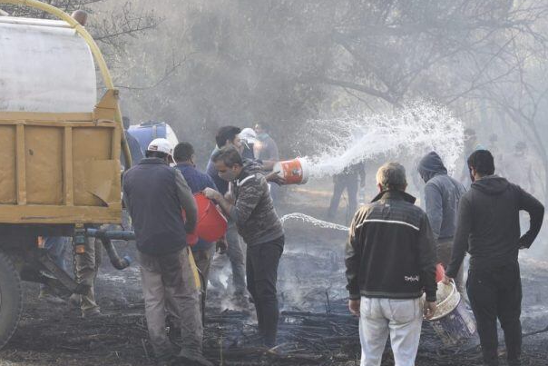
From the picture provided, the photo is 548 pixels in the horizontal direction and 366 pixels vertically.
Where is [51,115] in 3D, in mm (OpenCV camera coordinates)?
(-1949, -588, 16333)

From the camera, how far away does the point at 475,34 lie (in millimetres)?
48350

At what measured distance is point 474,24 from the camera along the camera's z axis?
42.7 meters

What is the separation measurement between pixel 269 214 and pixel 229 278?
792 centimetres

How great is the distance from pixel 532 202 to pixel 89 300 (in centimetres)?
661

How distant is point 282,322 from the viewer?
63.7 ft

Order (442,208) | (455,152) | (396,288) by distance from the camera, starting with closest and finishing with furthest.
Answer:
1. (396,288)
2. (442,208)
3. (455,152)

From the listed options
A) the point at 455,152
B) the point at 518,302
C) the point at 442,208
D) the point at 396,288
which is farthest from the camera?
the point at 455,152

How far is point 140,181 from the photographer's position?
15688 mm

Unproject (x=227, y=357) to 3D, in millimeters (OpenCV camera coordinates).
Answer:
(-399, 1487, 15917)

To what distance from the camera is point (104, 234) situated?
1707 centimetres

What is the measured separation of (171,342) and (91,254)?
3.47 m

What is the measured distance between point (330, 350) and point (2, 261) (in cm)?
302

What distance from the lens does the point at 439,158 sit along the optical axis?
62.1 ft

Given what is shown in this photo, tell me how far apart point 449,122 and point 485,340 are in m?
24.9

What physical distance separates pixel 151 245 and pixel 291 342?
223 cm

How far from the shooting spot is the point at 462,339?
54.1 ft

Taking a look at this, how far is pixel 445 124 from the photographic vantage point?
3929cm

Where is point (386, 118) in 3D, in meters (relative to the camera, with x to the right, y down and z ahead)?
(2.42, -1.39, 40.33)

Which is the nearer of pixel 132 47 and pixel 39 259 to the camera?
pixel 39 259

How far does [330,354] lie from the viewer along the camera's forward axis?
16.1 meters

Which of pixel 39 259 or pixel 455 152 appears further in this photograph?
pixel 455 152
